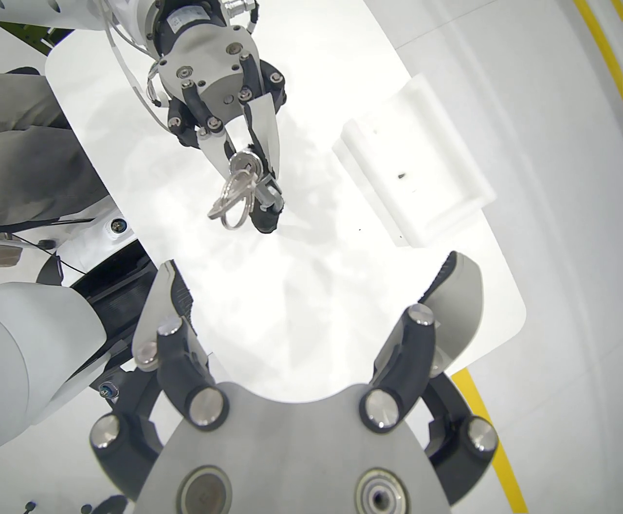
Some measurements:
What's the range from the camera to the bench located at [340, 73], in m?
0.414 m
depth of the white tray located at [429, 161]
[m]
0.418 m
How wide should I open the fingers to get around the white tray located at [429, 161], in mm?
199 mm
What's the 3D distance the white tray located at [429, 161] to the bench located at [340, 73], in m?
0.229 m
